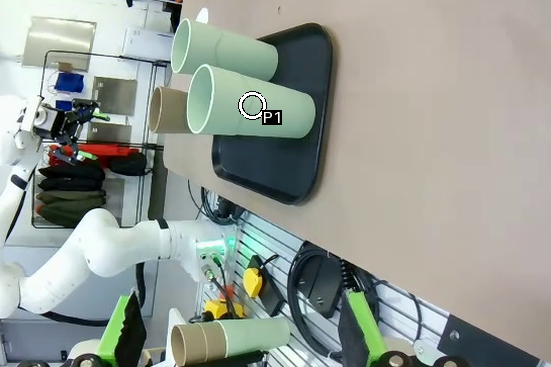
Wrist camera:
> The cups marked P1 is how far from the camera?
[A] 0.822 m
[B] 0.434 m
B
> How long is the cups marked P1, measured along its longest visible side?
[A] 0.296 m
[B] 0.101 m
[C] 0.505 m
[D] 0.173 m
D
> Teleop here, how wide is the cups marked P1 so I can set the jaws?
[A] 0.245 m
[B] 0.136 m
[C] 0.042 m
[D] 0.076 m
D
